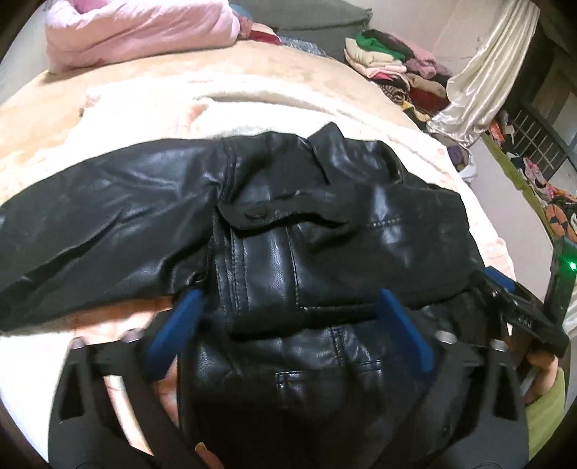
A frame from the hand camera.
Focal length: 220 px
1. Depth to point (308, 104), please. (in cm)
41.3 cm
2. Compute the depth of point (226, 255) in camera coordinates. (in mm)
138 mm
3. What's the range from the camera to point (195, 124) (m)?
0.266 m
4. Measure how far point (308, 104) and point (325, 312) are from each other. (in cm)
41.7 cm
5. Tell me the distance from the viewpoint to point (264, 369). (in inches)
4.9 in
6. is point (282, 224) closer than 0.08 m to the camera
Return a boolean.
False
